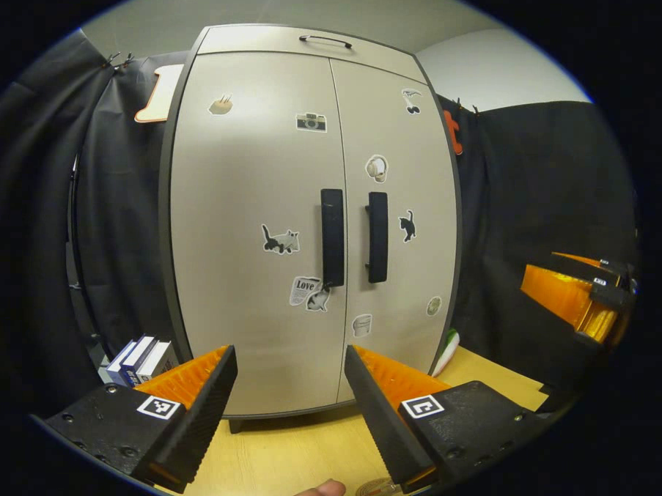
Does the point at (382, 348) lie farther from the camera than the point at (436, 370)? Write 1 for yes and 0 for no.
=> 0
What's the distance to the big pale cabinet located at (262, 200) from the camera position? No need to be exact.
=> Approximately 30 centimeters.
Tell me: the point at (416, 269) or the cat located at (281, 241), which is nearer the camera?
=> The cat located at (281, 241).
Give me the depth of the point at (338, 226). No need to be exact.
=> Approximately 31 centimeters.
